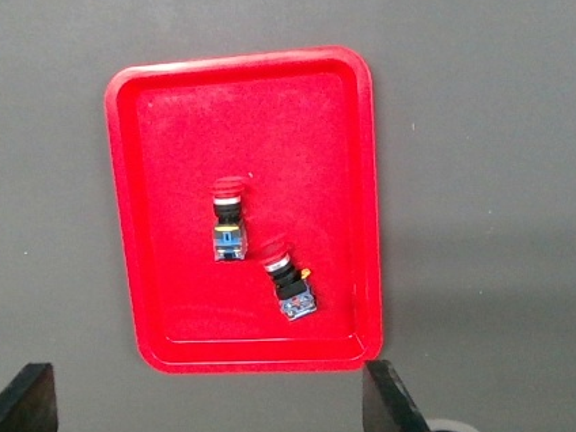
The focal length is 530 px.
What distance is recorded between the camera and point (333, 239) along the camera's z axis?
0.56m

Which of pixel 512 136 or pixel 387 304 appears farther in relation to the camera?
pixel 387 304

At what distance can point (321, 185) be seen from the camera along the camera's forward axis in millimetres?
553

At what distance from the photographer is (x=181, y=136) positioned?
0.55m

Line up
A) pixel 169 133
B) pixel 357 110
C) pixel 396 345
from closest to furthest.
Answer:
pixel 357 110, pixel 169 133, pixel 396 345

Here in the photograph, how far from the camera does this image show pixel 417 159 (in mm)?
543

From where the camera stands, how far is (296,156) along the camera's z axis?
0.55 m

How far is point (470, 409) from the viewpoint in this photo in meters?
0.60

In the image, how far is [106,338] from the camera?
60.4 centimetres

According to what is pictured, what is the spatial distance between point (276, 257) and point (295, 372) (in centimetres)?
14.3

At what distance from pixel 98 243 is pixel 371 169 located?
31.0cm

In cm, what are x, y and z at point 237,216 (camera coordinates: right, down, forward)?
(-5.3, 0.1, 53.8)

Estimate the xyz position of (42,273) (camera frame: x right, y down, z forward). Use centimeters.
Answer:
(-28.5, 6.7, 59.1)

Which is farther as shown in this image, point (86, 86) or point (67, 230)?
point (67, 230)

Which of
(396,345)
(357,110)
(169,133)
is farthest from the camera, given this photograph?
(396,345)

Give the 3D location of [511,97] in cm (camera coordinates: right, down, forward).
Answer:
(21.6, -11.6, 52.6)

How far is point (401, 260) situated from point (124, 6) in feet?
1.28

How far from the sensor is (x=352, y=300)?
22.76 inches

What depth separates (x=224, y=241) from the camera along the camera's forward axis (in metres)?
0.54

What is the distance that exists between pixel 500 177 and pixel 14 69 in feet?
1.71

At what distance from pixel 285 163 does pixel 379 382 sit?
16.65 inches

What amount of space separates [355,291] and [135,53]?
342mm

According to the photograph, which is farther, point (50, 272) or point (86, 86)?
point (50, 272)
